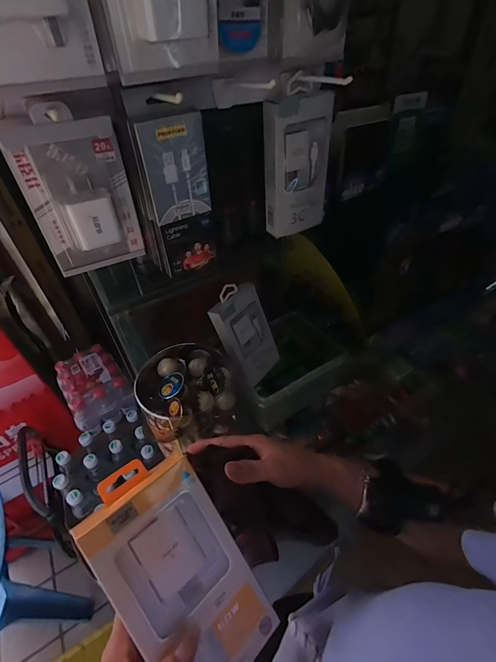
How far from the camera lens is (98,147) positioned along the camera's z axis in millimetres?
285

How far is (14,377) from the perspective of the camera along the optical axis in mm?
1048

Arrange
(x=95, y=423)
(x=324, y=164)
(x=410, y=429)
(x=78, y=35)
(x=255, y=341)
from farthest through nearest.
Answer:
(x=410, y=429) → (x=95, y=423) → (x=255, y=341) → (x=324, y=164) → (x=78, y=35)

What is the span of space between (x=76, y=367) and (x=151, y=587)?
0.903 metres

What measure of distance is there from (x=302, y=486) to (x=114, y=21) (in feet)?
1.420

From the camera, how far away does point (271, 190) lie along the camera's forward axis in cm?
46.0

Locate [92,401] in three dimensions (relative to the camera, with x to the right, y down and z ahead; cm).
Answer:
(-47.1, 21.5, 96.9)

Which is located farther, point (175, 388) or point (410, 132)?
point (410, 132)

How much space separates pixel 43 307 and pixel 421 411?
190.9 centimetres

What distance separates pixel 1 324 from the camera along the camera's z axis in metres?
0.969

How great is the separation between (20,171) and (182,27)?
171 millimetres

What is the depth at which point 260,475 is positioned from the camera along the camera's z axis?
325 mm

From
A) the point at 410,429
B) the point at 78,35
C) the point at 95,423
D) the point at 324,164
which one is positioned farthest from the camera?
the point at 410,429

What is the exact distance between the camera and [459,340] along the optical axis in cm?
111.8

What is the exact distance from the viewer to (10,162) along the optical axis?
26.0 cm

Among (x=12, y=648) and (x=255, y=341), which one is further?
(x=12, y=648)

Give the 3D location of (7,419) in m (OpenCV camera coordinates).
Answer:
(-0.832, 0.306, 1.107)

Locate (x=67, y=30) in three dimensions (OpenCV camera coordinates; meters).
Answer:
(-0.128, -0.213, 0.227)

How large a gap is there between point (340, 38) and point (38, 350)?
129.6 centimetres

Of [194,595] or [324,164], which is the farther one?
[324,164]

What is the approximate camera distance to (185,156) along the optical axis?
332 millimetres

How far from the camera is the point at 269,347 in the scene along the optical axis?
612 millimetres

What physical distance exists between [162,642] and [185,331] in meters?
0.605
